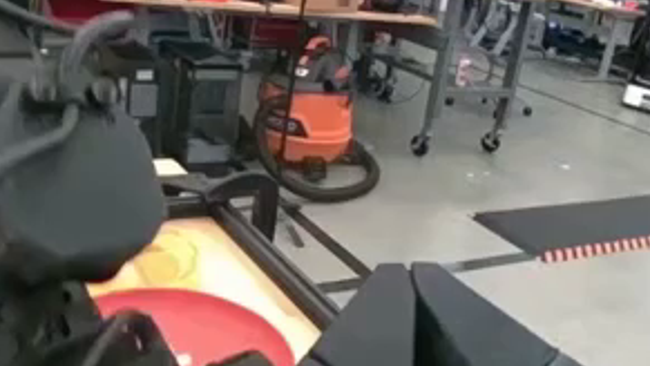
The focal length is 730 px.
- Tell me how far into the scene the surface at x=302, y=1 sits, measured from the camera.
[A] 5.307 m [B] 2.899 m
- [B]
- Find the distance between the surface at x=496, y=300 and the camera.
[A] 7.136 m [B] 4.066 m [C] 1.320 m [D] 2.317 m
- [D]
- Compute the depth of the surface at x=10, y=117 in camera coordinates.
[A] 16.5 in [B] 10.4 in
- [B]
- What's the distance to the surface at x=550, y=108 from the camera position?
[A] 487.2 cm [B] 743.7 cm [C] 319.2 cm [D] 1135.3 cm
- [A]
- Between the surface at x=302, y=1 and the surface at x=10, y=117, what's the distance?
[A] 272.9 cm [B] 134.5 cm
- [A]
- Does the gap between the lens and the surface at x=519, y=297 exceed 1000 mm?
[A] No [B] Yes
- [B]
